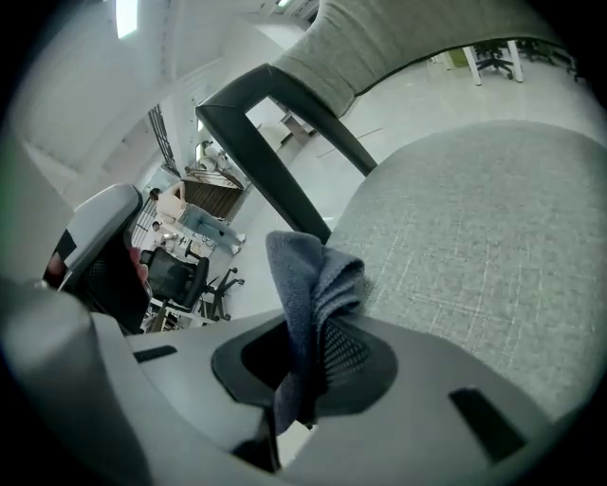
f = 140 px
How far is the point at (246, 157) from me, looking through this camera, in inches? 4.4 in
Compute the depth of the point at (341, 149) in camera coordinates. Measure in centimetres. 18.2 cm
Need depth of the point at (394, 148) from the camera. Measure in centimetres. 84.6 cm
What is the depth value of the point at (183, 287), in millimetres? 1198 mm
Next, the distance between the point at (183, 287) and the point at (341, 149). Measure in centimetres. 183.9 cm
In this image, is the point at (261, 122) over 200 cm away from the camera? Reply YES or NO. YES
